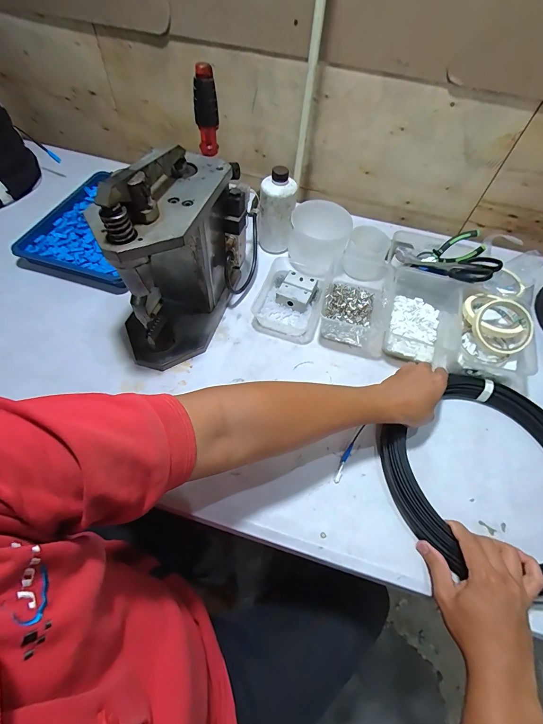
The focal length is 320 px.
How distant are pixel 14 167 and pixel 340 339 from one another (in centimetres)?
74.5

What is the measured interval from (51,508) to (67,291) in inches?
20.65

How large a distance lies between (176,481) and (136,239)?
0.278 m

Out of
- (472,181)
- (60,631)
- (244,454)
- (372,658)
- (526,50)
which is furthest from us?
(372,658)

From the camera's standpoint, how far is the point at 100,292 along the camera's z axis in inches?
24.30

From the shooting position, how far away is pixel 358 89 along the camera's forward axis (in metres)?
0.689

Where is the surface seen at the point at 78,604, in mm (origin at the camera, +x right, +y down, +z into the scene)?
(-129, 162, 213)

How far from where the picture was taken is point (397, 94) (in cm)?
68.5

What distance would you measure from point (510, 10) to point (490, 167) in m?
0.265

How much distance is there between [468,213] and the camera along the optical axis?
0.839 meters

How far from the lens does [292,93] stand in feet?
2.296

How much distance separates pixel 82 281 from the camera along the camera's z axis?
62.4 centimetres

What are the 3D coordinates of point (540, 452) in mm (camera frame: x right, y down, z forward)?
(408, 137, 484)

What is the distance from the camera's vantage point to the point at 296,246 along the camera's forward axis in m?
0.694

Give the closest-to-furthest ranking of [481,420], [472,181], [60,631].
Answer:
[60,631] → [481,420] → [472,181]

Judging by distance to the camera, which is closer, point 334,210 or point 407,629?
point 334,210

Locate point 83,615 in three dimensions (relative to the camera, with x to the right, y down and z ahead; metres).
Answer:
(-0.124, 0.168, 0.210)

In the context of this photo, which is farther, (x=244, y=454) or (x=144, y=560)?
(x=144, y=560)

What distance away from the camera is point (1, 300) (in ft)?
1.922

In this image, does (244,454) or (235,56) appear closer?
(244,454)

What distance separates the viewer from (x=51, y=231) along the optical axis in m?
0.655

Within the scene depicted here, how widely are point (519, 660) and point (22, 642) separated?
0.418 m

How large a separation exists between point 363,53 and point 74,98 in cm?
73.8
